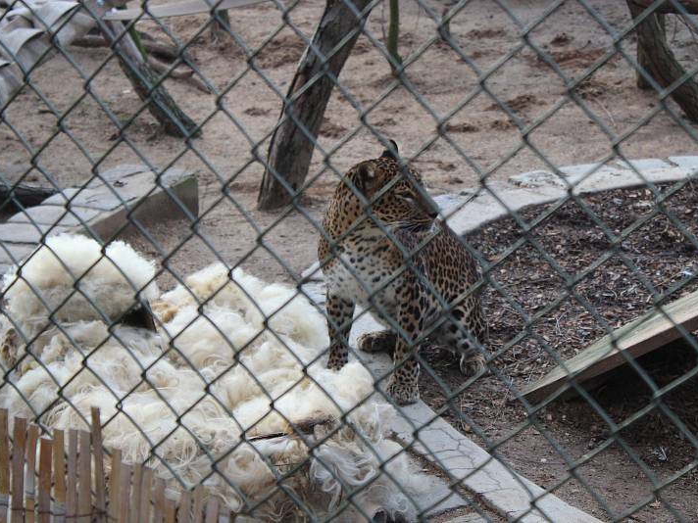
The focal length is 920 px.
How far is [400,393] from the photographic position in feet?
13.9

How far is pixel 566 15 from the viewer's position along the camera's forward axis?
38.0 feet

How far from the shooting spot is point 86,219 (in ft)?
18.8

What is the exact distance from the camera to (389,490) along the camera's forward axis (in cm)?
315

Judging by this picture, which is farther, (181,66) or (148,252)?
(181,66)

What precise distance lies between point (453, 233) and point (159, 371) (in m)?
1.97

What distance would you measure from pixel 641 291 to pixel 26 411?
11.1ft

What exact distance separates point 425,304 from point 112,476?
206 centimetres

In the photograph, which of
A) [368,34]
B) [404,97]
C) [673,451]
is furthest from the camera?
[404,97]

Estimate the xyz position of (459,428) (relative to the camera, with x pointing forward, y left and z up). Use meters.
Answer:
(4.15, -0.50, -0.75)

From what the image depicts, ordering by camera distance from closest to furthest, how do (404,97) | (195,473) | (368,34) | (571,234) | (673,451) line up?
(368,34), (195,473), (673,451), (571,234), (404,97)

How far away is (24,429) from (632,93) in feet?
25.9

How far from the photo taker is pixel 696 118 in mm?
8351

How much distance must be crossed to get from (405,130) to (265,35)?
12.6ft

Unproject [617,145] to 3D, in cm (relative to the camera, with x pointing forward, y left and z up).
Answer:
(160, -46, 20)

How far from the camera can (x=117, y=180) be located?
6.38 meters

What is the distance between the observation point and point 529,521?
3.09 meters

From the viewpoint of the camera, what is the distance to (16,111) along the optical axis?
9.49 metres

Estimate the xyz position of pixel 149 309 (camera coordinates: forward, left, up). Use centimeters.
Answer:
(401, 87, -21)

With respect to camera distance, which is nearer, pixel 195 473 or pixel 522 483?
pixel 522 483

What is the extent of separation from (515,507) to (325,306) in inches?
68.0

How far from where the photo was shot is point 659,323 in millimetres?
3801

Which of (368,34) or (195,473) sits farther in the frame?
(195,473)
